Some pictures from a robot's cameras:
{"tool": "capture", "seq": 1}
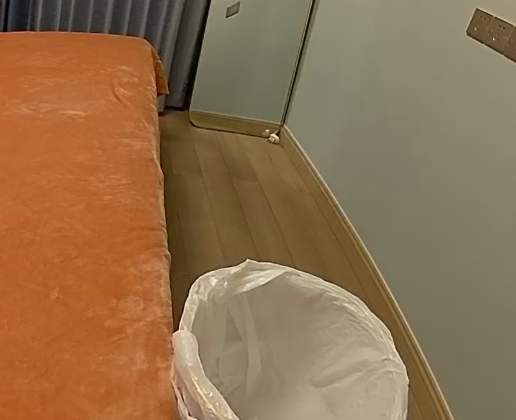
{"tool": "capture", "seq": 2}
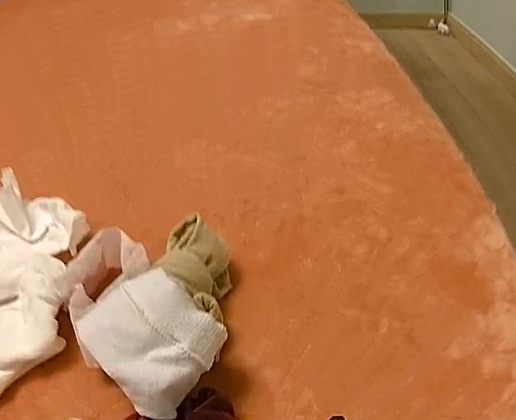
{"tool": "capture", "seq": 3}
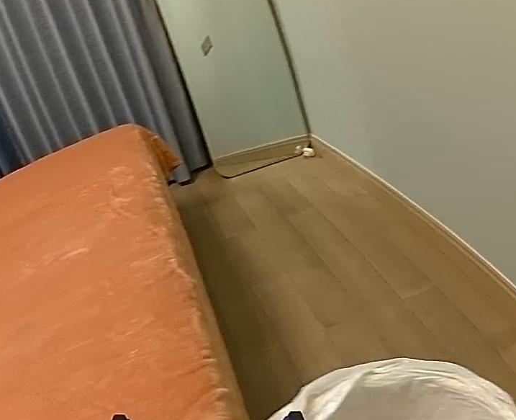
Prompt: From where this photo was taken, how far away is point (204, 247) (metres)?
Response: 1.62m

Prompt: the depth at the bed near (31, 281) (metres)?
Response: 0.73m

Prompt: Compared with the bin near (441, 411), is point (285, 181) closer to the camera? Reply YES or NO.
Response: NO

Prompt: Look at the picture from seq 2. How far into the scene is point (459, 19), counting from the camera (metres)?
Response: 1.73m

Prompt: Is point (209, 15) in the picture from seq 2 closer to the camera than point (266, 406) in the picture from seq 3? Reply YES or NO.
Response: YES

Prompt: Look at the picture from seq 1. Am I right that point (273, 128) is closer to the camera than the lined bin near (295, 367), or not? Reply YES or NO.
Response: NO

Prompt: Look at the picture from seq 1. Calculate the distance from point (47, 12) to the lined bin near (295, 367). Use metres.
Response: 1.99m

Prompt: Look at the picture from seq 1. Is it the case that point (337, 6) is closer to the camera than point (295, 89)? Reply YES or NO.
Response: YES

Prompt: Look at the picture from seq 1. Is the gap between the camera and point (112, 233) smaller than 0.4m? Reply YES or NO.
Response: NO

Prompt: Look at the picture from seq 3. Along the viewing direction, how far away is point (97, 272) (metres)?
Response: 0.70m

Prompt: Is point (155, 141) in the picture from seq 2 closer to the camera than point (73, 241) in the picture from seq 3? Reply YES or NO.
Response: YES

